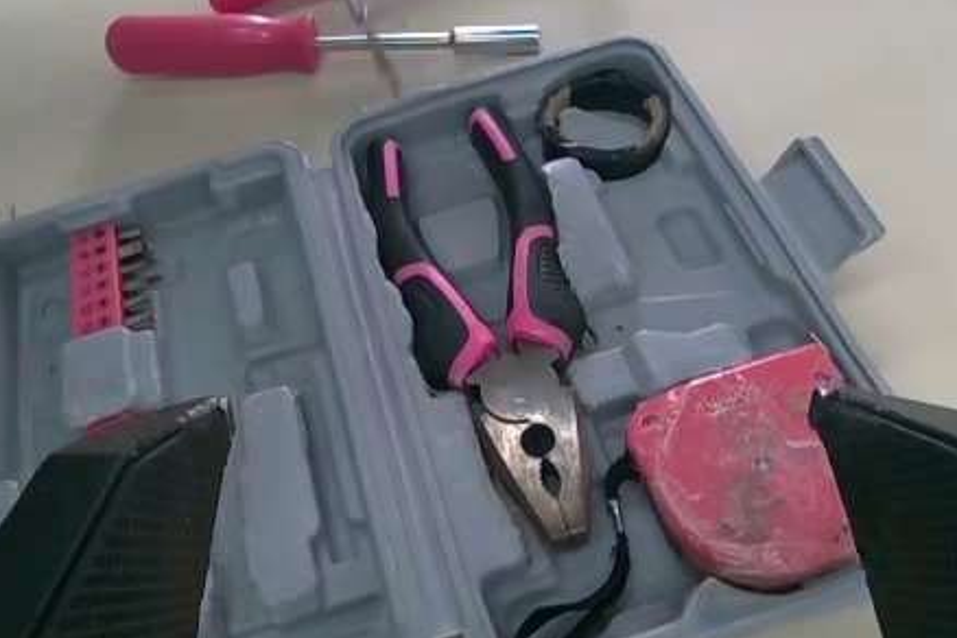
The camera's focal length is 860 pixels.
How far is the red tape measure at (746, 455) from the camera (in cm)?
21.7
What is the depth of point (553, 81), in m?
0.29
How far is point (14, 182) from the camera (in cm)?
35.9
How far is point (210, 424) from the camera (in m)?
0.09
